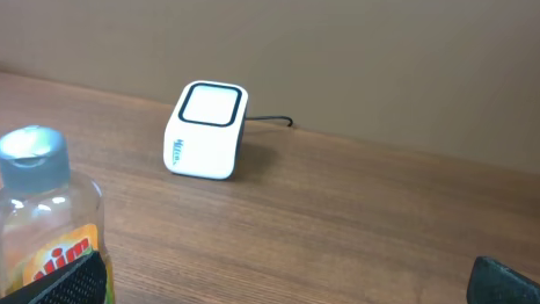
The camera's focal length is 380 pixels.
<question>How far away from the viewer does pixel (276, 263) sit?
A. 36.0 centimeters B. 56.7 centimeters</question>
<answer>A.</answer>
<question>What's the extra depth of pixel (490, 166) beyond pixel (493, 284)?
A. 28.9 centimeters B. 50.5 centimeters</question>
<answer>B.</answer>
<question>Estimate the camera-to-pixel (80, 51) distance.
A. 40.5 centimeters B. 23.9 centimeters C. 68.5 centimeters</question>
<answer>C.</answer>
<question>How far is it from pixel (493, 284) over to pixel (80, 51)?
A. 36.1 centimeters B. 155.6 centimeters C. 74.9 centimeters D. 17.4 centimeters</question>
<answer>C.</answer>
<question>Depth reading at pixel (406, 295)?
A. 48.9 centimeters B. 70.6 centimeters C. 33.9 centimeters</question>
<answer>C.</answer>
